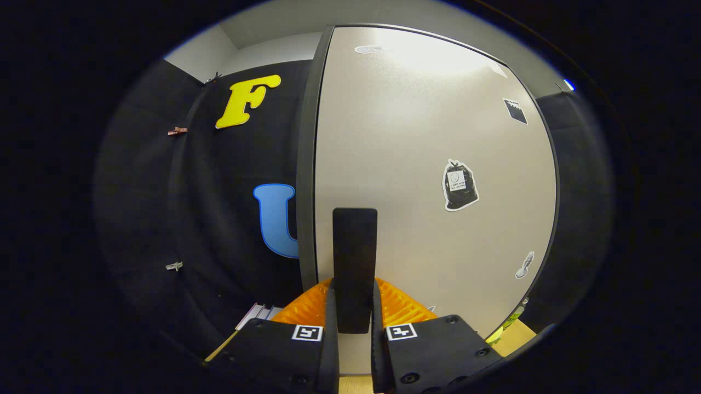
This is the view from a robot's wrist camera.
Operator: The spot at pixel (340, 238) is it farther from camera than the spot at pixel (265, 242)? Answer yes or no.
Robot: No.
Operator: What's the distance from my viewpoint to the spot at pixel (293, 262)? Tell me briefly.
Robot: 612 mm or so.
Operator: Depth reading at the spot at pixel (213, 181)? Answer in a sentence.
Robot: The depth is 552 mm.
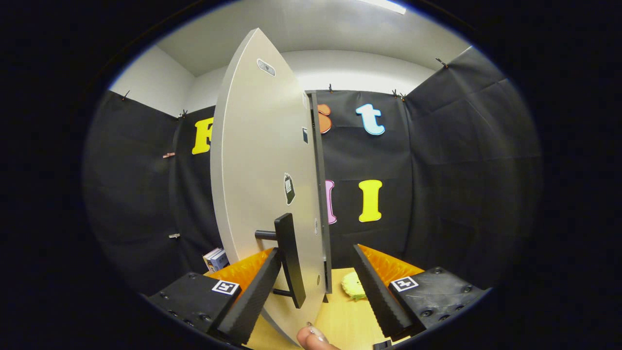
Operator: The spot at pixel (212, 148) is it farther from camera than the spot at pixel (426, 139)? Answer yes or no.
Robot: No.
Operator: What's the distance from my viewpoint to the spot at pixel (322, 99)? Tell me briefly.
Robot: 912 mm or so.
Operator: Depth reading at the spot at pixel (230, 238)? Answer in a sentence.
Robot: The depth is 109 mm.
